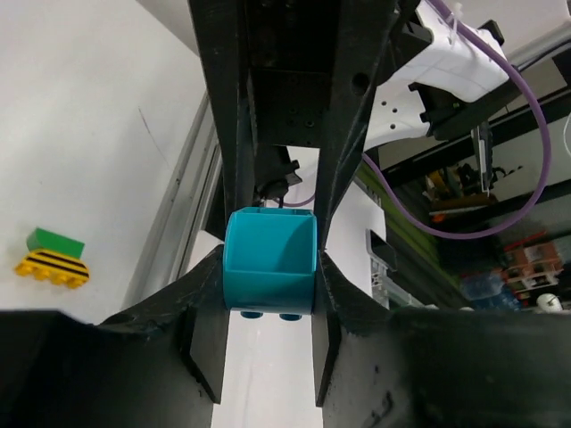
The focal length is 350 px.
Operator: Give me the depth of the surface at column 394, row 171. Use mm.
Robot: Approx. 3624 mm
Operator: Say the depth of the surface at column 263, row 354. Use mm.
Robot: Approx. 548 mm
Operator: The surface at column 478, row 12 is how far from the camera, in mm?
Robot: Approx. 612 mm
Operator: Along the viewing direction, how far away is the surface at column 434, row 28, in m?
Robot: Approx. 0.296 m
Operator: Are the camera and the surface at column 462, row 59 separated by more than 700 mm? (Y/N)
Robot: N
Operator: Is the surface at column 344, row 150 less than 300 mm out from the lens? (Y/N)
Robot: Y
